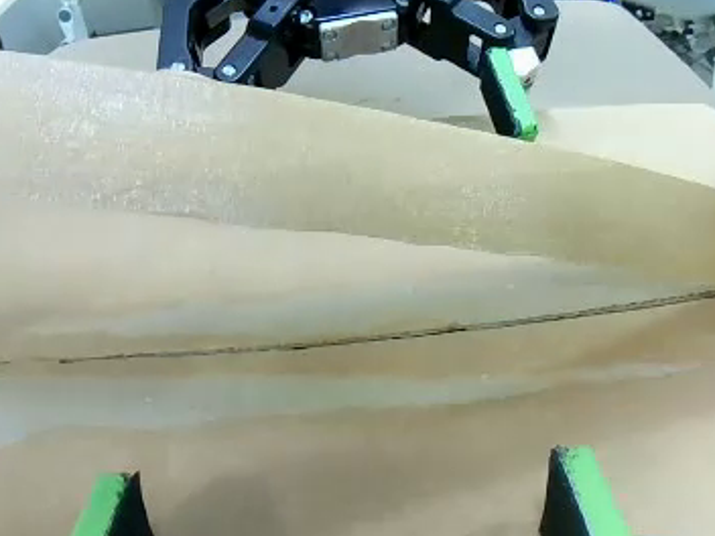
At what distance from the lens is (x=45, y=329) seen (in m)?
0.209

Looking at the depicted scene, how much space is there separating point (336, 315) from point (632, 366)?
3.29 inches

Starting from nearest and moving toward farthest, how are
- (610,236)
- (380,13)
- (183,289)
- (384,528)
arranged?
(384,528) < (610,236) < (183,289) < (380,13)

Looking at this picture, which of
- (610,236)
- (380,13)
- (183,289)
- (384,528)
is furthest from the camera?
(380,13)

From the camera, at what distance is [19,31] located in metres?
2.379

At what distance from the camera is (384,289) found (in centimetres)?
21.8

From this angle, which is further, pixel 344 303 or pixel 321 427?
pixel 344 303

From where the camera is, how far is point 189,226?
10.05 inches

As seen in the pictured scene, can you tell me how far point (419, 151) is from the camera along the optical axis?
0.556ft

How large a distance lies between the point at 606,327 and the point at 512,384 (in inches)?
1.44

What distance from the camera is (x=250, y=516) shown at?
154 millimetres

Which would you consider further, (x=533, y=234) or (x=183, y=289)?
(x=183, y=289)

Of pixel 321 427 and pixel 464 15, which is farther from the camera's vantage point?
pixel 464 15

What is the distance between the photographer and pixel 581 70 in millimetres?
568

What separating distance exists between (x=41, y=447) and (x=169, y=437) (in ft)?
0.110

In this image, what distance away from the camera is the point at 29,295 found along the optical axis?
22.3 cm

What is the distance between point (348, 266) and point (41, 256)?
0.355 feet

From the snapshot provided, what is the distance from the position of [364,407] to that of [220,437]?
0.118ft

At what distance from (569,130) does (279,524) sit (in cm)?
20.3

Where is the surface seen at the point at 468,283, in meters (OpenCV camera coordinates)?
(0.033, 0.005, 0.219)

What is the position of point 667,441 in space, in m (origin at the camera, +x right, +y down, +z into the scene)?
(0.075, 0.041, 0.163)

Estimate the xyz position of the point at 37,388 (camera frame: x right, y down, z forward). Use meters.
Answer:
(-0.088, 0.034, 0.188)

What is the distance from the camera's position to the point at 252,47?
10.28 inches
